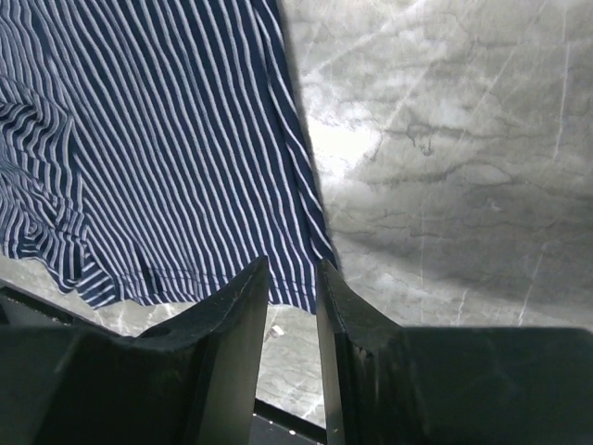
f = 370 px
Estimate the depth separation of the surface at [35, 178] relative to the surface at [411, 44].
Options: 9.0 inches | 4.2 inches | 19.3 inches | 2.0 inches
4.2 inches
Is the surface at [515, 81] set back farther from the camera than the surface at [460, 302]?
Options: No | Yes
No
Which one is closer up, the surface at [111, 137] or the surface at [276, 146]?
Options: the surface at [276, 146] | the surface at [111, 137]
the surface at [276, 146]
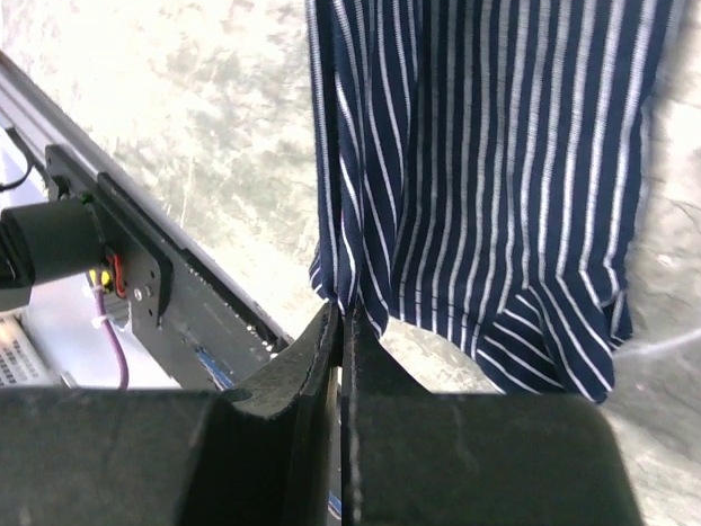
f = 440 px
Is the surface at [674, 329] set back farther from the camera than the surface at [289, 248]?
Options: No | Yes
No
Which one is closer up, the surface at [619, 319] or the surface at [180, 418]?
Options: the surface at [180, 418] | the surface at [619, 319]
the surface at [180, 418]
